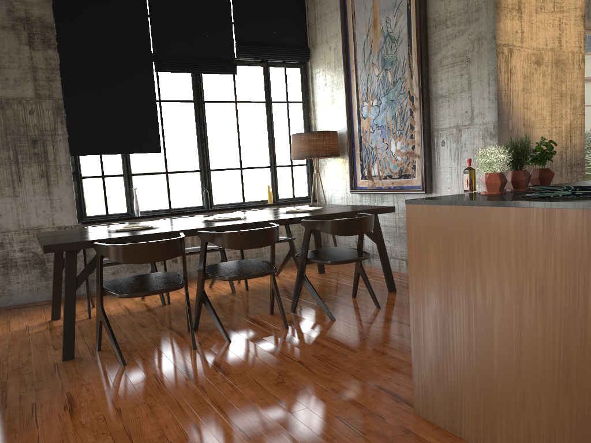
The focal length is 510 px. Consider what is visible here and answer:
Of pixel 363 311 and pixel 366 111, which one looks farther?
pixel 366 111

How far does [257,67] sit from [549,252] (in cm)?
682

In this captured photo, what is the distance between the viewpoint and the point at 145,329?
5153 millimetres

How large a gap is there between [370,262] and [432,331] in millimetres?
4888

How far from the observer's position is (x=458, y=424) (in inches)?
107

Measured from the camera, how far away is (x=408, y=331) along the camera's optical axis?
452cm

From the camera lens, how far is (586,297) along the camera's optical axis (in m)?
2.00

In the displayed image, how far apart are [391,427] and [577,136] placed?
4811 millimetres

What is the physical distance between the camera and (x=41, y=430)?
10.2 feet

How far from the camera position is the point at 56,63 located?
668cm

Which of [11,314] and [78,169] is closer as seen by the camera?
[11,314]

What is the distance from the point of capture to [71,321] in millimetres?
4391

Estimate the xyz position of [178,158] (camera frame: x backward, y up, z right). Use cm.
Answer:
(-763, 119, -175)

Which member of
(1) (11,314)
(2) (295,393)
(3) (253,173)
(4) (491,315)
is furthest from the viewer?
(3) (253,173)

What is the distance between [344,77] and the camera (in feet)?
24.6

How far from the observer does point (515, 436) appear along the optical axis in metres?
2.39

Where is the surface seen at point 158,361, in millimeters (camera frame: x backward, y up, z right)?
(-4177, -1013, -1119)

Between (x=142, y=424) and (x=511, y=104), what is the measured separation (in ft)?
15.6

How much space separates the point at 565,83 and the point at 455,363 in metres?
4.61

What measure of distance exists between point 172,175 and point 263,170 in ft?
4.91

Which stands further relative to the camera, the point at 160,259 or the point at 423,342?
the point at 160,259

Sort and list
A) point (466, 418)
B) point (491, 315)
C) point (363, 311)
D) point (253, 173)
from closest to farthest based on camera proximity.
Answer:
point (491, 315) → point (466, 418) → point (363, 311) → point (253, 173)

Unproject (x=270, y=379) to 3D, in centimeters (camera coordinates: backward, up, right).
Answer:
(-366, -101, -18)
